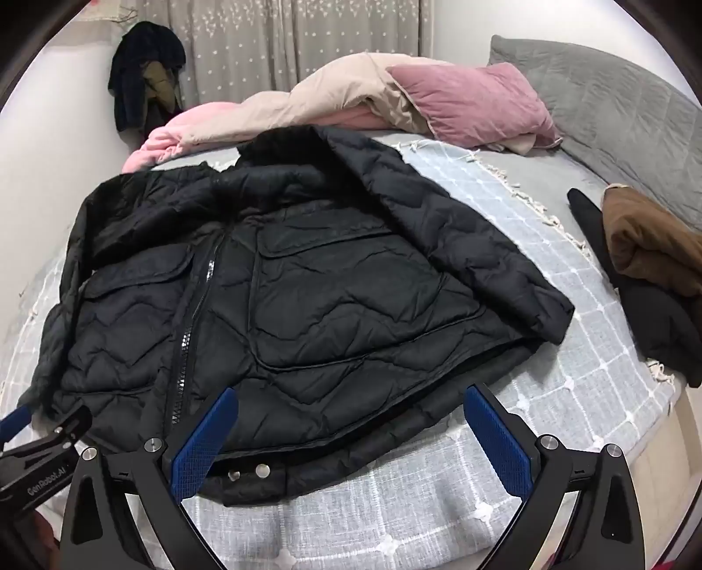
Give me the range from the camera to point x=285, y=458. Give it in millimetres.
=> 177 mm or so.
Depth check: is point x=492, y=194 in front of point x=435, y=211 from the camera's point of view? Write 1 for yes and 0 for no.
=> 0
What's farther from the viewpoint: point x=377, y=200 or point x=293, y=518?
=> I think point x=377, y=200.
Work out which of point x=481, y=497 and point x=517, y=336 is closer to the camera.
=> Point x=481, y=497 is in front.
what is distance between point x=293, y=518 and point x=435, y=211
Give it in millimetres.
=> Around 352 mm, point to point.
